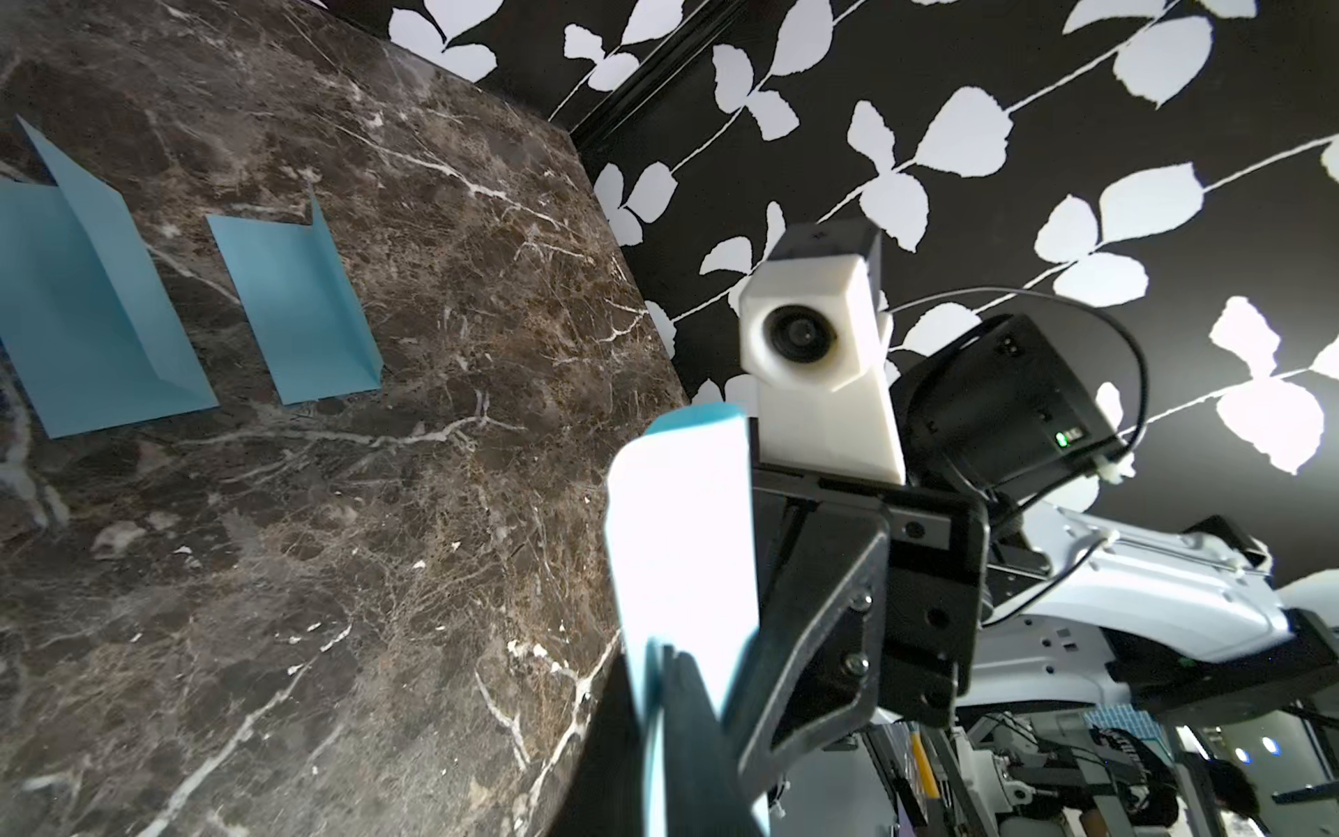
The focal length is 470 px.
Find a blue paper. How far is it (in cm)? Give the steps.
Pixel: (300, 300)
Endpoints: (266, 221), (338, 395)
Apparent size = sqrt((338 - 266)^2 + (395 - 221)^2) = 188 px
Physical size ≈ 11.9 cm
Distance from the camera = focal length * physical size / apparent size = 470 * 11.9 / 188 = 29.8 cm
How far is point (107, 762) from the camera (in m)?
0.181
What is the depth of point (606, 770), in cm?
6.5
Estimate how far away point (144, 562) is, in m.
0.209
